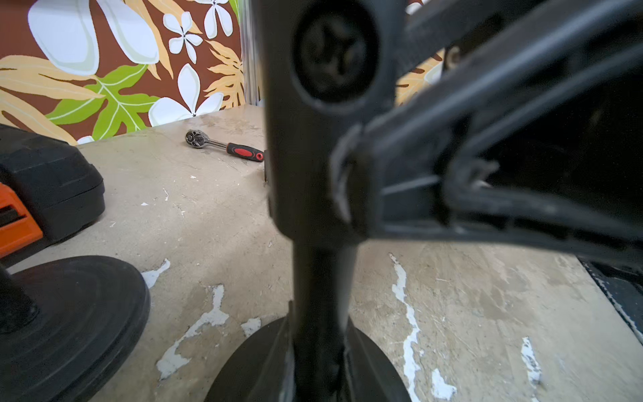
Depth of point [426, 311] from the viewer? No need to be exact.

Around 18 cm.

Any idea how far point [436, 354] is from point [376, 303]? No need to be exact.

Around 5 cm.

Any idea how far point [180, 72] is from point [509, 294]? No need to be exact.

Around 71 cm.

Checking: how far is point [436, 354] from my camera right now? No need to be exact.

Around 16 cm.

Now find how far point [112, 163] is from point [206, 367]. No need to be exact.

Around 33 cm.

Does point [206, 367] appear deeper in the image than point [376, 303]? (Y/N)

N.

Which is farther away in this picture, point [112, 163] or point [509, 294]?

Point [112, 163].

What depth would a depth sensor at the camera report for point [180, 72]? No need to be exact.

Around 54 cm.

